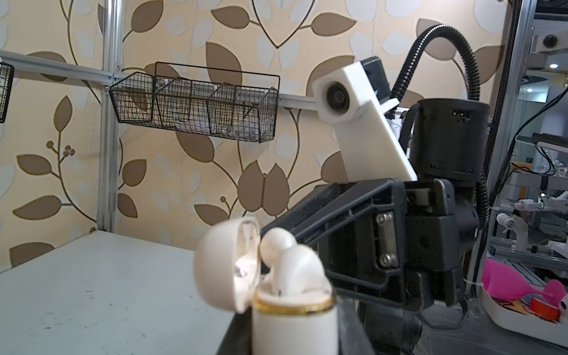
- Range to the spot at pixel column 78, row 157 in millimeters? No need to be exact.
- 799 millimetres
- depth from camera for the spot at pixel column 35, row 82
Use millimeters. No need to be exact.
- 658 millimetres
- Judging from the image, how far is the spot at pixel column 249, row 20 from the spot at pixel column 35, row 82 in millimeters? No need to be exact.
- 509 millimetres
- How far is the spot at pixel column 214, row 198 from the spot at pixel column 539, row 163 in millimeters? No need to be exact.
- 831 millimetres
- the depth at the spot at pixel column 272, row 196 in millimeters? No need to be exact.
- 809 millimetres
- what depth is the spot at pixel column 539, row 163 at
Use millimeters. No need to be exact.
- 663 millimetres
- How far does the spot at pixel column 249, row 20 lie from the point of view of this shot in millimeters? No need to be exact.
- 736 millimetres
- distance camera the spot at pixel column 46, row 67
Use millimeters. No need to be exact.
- 655 millimetres
